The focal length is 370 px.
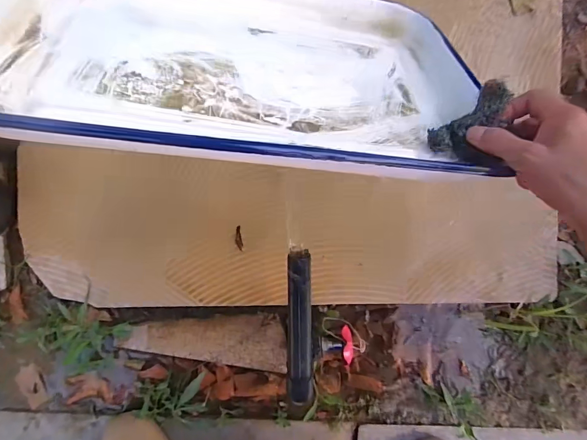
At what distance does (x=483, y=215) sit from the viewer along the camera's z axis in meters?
0.542

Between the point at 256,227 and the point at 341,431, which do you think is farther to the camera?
the point at 341,431

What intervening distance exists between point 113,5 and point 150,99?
15.9 centimetres

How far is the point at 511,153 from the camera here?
298mm

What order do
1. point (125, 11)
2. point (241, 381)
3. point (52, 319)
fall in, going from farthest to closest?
point (241, 381) > point (52, 319) > point (125, 11)

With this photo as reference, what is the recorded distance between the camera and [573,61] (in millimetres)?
540

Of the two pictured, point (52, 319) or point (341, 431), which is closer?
point (52, 319)

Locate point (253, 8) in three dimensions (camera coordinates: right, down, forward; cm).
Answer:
(-4.9, -25.7, 42.7)

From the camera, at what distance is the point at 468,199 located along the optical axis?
525 mm

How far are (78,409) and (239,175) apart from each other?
1.338 ft

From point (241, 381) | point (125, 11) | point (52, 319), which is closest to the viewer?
point (125, 11)

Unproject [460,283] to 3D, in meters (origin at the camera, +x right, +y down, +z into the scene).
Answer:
(0.246, 0.092, 0.554)

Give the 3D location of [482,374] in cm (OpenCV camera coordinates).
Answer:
(29.1, 23.7, 59.0)

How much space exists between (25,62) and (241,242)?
30.8cm

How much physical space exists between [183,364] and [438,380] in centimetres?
38.7

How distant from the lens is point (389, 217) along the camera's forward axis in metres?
0.517

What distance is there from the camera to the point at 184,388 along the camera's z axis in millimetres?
539

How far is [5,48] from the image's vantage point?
291 millimetres

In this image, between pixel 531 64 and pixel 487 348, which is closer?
pixel 531 64

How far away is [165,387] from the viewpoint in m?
0.542

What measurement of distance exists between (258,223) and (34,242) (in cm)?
31.1

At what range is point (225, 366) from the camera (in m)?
0.543

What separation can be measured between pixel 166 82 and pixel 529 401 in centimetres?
68.6
